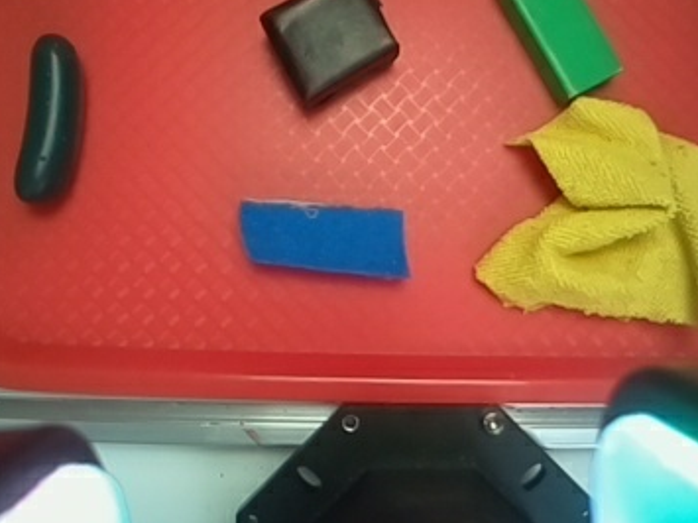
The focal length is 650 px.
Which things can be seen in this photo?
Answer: A red tray holds a yellow cloth, a flat blue piece, a green block, a black block and a dark green pickle-shaped object, with parts of a black gripper at the bottom edge.
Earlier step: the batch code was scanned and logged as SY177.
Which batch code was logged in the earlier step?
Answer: The batch code logged was SY177.
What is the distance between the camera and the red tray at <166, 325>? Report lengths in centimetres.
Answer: approx. 29.1 centimeters
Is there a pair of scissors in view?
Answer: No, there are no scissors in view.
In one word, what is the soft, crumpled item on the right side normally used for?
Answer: Cleaning
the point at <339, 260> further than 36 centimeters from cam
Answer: nope
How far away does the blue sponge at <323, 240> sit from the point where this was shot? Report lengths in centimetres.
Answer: approx. 28.1 centimeters
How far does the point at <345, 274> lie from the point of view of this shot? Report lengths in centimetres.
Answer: approx. 28.9 centimeters
